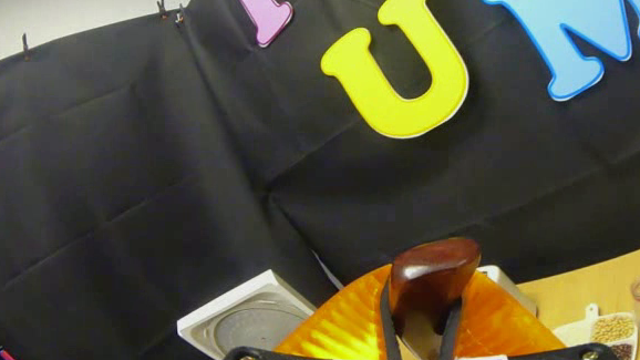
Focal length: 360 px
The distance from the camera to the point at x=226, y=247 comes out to 1.123 m.
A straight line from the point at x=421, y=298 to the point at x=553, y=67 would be 0.603 m long.
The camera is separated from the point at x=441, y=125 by 0.699 m.
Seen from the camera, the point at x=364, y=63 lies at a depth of 0.747 m.
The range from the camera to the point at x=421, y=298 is 0.105 m.
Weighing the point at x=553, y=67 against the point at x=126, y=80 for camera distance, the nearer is the point at x=553, y=67.
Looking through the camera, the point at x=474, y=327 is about 0.096 m away.
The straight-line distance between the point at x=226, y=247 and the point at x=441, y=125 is 0.797 m.
